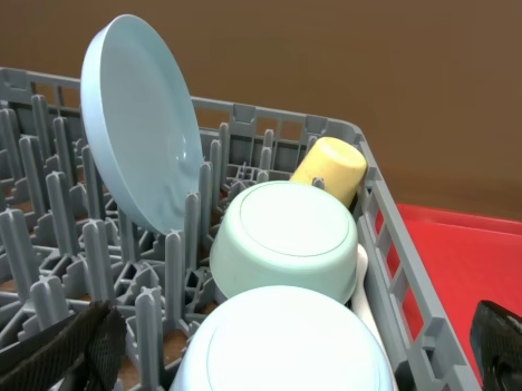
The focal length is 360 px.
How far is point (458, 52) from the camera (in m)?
0.55
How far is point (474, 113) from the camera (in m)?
0.60
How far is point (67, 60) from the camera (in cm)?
55.0
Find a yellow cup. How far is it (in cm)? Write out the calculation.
Position in the image: (334, 163)
Opposite edges: (306, 155), (361, 180)
Span in the image = sqrt((361 - 306)**2 + (180 - 155)**2) = 60 px
Actual span ~ 5.9 cm
Distance = focal length * actual span / span in the image = 360 * 5.9 / 60 = 35.4 cm
